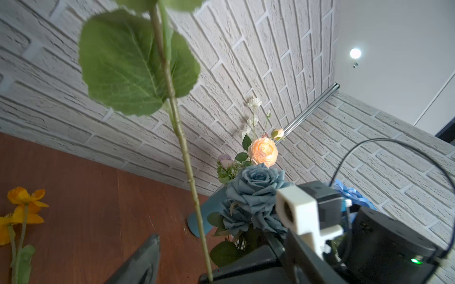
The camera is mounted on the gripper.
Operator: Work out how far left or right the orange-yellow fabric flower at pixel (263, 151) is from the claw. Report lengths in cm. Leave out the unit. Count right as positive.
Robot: +10
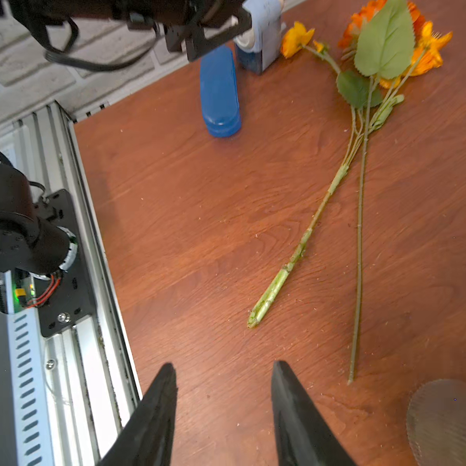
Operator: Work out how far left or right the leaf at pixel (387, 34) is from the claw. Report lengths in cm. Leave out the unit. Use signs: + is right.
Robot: +22
